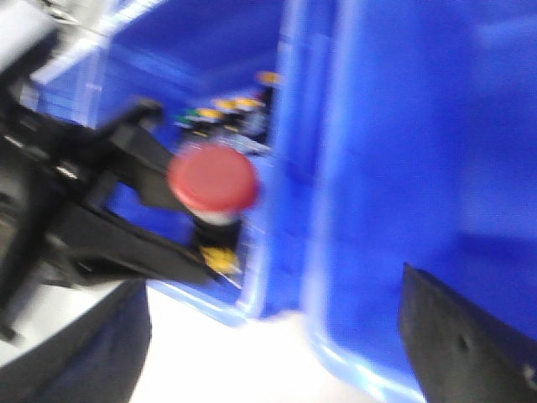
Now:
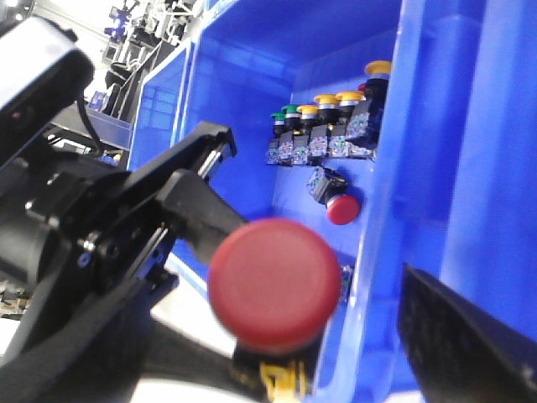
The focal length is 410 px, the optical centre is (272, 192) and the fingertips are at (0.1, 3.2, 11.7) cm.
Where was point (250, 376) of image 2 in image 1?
[193, 253]
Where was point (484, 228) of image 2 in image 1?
[344, 169]
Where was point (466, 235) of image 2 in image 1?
[334, 172]
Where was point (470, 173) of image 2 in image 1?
[335, 133]
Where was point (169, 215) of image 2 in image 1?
[120, 159]
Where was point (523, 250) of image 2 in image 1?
[366, 183]
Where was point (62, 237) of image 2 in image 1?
[43, 165]
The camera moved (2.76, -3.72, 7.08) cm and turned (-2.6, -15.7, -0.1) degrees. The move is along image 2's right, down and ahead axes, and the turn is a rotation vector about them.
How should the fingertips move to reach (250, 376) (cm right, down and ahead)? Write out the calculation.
Match in image 1: (193, 253)
Lens distortion: small
With the camera's turn undone = (193, 253) rotated by (2.6, 15.7, 0.1) degrees = (306, 233)
Parallax in y = 233 - 376 = -143 px
Pixels from centre = 233 - 192 = 41 px
Depth = (focal length * move down - pixels from centre * move ahead) / parallax = (410 * (-3.72) - 41 * 7.08) / (-143) = (-1525.2 - 290.28) / (-143) = -1815.48 / (-143) = 12.7 cm
Right of the camera = (x - centre x) * depth / focal length = (250 - 272) * 12.7 / 410 = -0.7 cm
Down from the camera = (y - centre y) * depth / focal length = (376 - 192) * 12.7 / 410 = 5.7 cm
Offset = (right, down, depth) - fingertips = (-0.7, 5.7, 12.7) - (0.1, 3.2, 11.7) = (-0.8, 2.5, 1.0) cm
If I closed now, would that point be between the fingertips? no
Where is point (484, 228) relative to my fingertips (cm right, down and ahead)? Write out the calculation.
Match in image 1: (344, 169)
Lens distortion: small
With the camera's turn undone = (344, 169) rotated by (2.6, 15.7, 0.1) degrees = (470, 147)
Parallax in y = 147 - 228 = -81 px
Pixels from centre = 147 - 192 = -45 px
Depth = (focal length * move down - pixels from centre * move ahead) / parallax = (410 * (-3.72) - (-45) * 7.08) / (-81) = (-1525.2 - (-318.6)) / (-81) = -1206.6 / (-81) = 14.9 cm
Right of the camera = (x - centre x) * depth / focal length = (484 - 272) * 14.9 / 410 = 7.7 cm
Down from the camera = (y - centre y) * depth / focal length = (228 - 192) * 14.9 / 410 = 1.3 cm
Offset = (right, down, depth) - fingertips = (7.7, 1.3, 14.9) - (0.1, 3.2, 11.7) = (7.6, -1.9, 3.2) cm
If I closed now, would that point be between the fingertips? no
